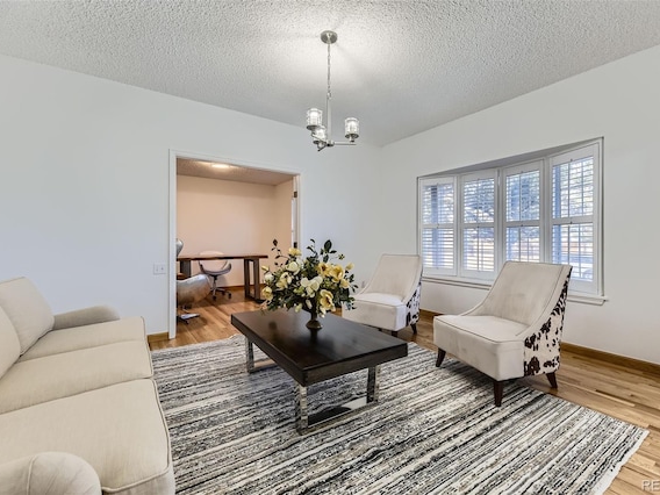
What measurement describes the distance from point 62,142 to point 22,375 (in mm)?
2472

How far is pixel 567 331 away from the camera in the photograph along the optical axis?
3.03 metres

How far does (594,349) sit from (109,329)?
13.1ft

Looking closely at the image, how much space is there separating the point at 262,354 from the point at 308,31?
269 centimetres

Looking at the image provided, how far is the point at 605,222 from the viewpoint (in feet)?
8.97

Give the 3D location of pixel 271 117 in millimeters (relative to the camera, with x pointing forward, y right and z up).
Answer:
(4117, -744, 1673)

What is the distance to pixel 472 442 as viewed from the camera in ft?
5.42

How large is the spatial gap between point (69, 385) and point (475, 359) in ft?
7.48

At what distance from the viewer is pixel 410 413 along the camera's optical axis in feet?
6.36

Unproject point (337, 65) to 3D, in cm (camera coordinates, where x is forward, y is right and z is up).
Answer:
(284, 8, 164)

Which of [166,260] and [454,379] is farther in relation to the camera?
[166,260]

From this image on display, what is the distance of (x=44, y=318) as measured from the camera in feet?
6.93

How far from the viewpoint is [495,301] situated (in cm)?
268

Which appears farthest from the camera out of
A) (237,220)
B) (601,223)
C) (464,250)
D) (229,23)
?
(237,220)

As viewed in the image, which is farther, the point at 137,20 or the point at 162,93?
the point at 162,93

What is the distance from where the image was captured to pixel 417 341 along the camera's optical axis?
11.0 feet

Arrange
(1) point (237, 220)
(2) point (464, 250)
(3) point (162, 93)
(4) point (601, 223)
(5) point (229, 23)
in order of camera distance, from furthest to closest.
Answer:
(1) point (237, 220) → (2) point (464, 250) → (3) point (162, 93) → (4) point (601, 223) → (5) point (229, 23)

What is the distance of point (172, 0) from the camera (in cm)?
215

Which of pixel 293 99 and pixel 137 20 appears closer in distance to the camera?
pixel 137 20

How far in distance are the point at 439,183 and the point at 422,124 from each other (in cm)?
84

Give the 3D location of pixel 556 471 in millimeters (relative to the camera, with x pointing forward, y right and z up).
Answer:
(1427, 1063, -1049)

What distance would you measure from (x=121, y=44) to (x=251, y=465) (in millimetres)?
3206

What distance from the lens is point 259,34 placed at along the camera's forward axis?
8.03ft
